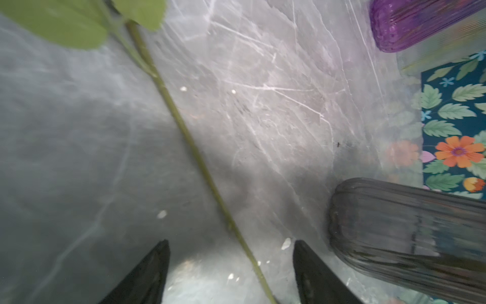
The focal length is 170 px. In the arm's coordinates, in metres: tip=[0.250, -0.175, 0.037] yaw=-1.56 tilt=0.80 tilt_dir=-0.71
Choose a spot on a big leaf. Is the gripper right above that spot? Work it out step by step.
Big leaf: pixel (66, 22)
Going straight down, the gripper lands at: (209, 237)
Gap right in the image: about -0.078 m
Gap up in the image: about 0.104 m
Image right, in the arm's axes = (cos(yaw), sin(yaw)) = (cos(-1.56), sin(-1.56)) = (0.011, -1.000)
Image up, in the arm's axes = (-sin(yaw), cos(yaw)) = (1.000, 0.011)
Move = gap right * image right + gap up * image up = -0.078 * (0.011, -1.000) + 0.104 * (1.000, 0.011) = (0.103, 0.079) m
Target = tip + move = (0.250, -0.175) + (0.103, 0.079) = (0.353, -0.096) m
Distance to move = sqrt(0.103^2 + 0.079^2) = 0.130 m
Lined up (within 0.02 m)? 0.130 >= 0.02, so no
